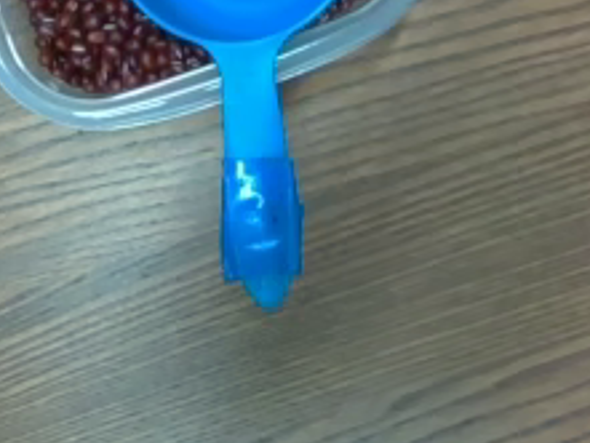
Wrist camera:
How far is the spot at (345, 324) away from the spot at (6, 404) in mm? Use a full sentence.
A straight line from the spot at (345, 324) to the spot at (6, 404) would be 152mm long.
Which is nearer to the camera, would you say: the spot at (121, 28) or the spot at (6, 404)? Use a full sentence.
Of the spot at (121, 28) and the spot at (6, 404), the lower depth value goes to the spot at (121, 28).
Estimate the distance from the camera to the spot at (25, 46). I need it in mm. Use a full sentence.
The spot at (25, 46) lies at roughly 300mm from the camera.
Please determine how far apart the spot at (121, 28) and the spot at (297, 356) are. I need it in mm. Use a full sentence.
Going straight from the spot at (121, 28) to the spot at (297, 356) covers 157mm.
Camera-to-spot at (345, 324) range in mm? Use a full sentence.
As far as I can tell, the spot at (345, 324) is 376mm from the camera.
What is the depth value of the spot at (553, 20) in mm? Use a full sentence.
The estimated depth of the spot at (553, 20) from the camera is 369mm.
